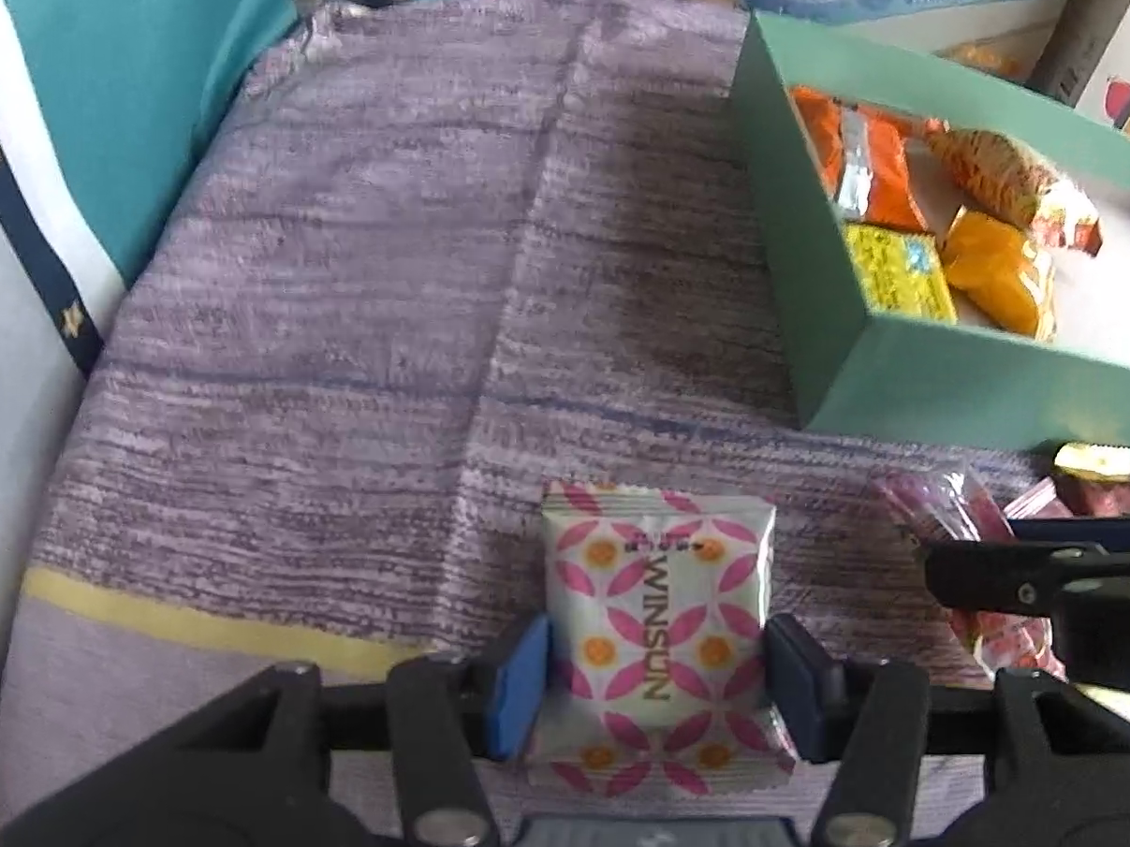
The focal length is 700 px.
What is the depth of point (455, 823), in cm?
6.1
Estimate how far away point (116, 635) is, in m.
0.152
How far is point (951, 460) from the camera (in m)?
0.235
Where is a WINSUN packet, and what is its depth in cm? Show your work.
Location: (657, 653)
Edge pixels: (652, 772), (670, 491)
Apparent size = √((670 - 652)² + (772 - 491)²) = 282 px
Real size ≈ 6.2 cm
Depth = focal length · real size / apparent size = 700 · 6.2 / 282 = 15.4 cm
